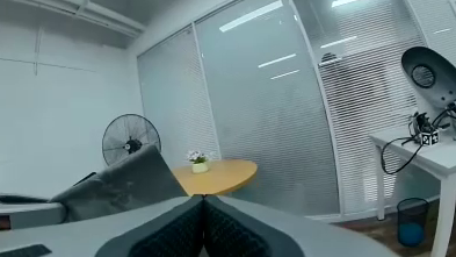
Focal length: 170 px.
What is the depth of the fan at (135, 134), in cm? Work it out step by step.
Actual size: about 68.7 cm
Endpoints: (102, 144), (155, 129)
Size in pixels = sqrt((155 - 102)^2 + (144 - 129)^2) = 55 px
Depth = focal length * actual size / size in pixels = 170 * 68.7 / 55 = 212.3 cm
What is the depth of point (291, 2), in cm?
141.2
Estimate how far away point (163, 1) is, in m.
2.252
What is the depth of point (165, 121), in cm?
219.8
